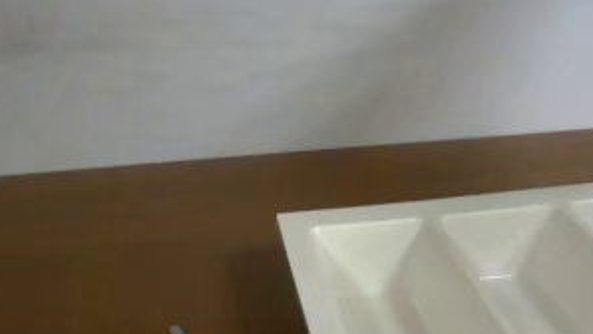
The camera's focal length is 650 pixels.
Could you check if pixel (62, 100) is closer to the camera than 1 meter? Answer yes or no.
Yes
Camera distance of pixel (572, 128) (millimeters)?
Roughly 664 millimeters
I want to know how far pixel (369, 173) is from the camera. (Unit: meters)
Roughly 0.583 meters
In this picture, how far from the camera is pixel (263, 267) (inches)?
Roughly 17.6 inches
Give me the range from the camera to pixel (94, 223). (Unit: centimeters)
Roughly 50.8 centimeters
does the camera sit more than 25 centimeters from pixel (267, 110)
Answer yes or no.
Yes
